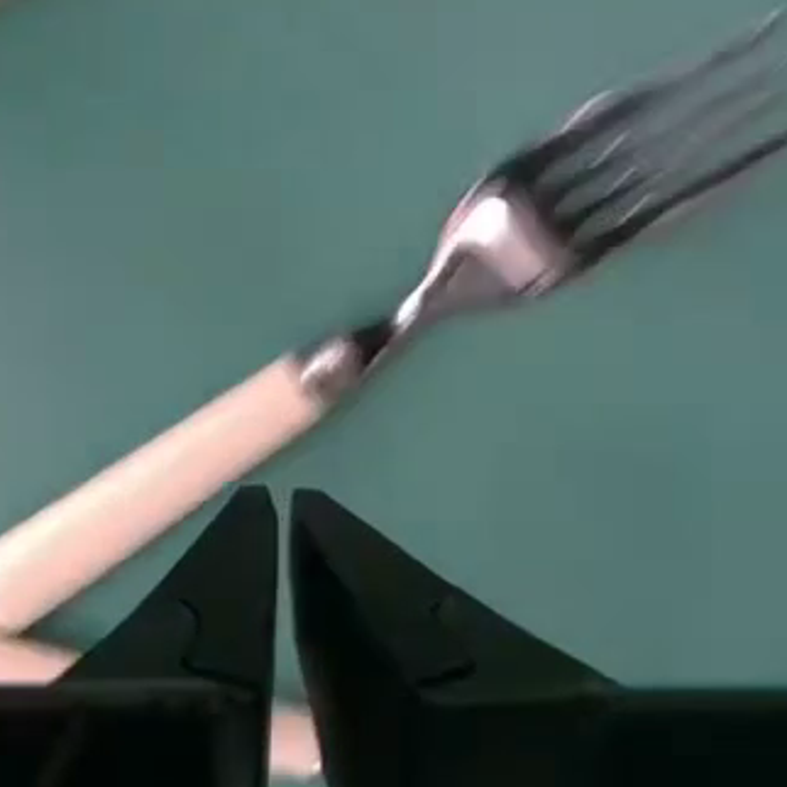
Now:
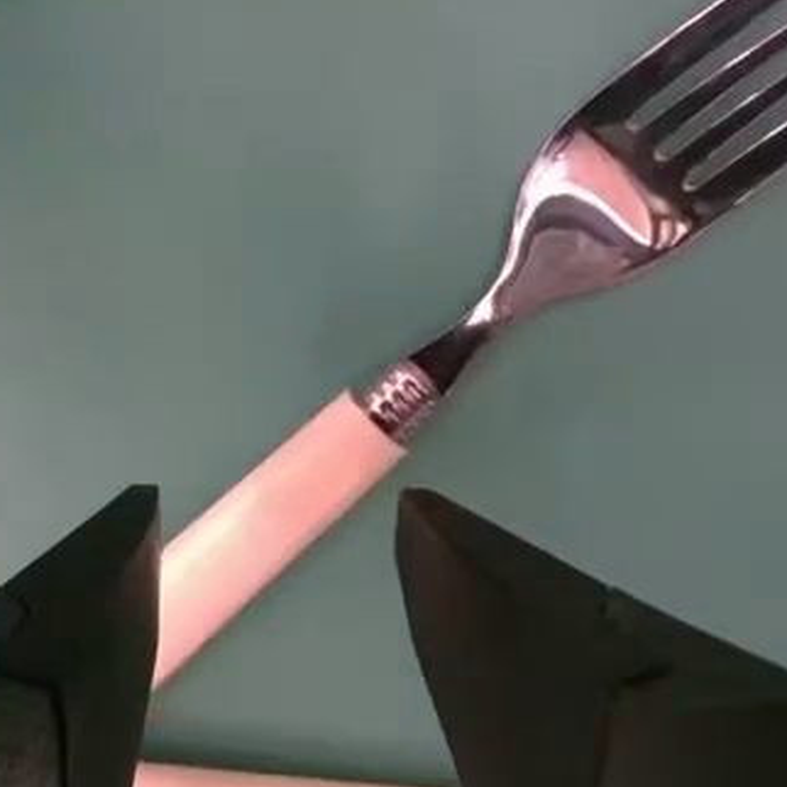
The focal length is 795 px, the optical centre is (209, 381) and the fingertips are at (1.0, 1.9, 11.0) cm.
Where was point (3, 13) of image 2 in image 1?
out of view
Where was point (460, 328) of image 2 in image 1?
[389, 317]
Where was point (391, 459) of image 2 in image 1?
[316, 414]
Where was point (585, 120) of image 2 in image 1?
[507, 174]
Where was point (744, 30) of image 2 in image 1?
[631, 117]
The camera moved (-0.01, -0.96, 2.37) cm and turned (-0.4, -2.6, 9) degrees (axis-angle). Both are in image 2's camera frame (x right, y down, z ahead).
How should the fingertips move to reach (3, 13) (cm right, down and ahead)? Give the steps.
Same point in image 1: out of view, so can't triangulate
Estimated depth ≈ 10.6 cm
Right of the camera = (x - centre x) * depth / focal length = (3 - 209) * 10.6 / 795 = -2.7 cm
Down from the camera = (y - centre y) * depth / focal length = (13 - 381) * 10.6 / 795 = -4.9 cm
From the fingertips = (right, down, depth) - fingertips = (-2.7, -4.9, 10.6) - (1.0, 1.9, 11.0) = (-3.7, -6.8, -0.4) cm
Would closing now pinch that exact spot? no
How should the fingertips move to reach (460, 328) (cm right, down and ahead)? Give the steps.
Same point in image 1: (389, 317)
Lens distortion: small
Without the rotation = (389, 317) rotated by (0.4, 2.6, -9) degrees = (414, 280)
Disparity in y = 280 - 328 = -48 px
Pixels from centre = 280 - 381 = -101 px
Depth = (focal length * move down - pixels from centre * move ahead) / disparity = (795 * (-0.96) - (-101) * 2.37) / (-48) = (-763.2 - (-239.37)) / (-48) = -523.83 / (-48) = 10.9 cm
Right of the camera = (x - centre x) * depth / focal length = (460 - 209) * 10.9 / 795 = 3.4 cm
Down from the camera = (y - centre y) * depth / focal length = (328 - 381) * 10.9 / 795 = -0.7 cm
From the fingertips = (right, down, depth) - fingertips = (3.4, -0.7, 10.9) - (1.0, 1.9, 11.0) = (2.4, -2.6, -0.1) cm
Would closing now pinch that exact spot? no
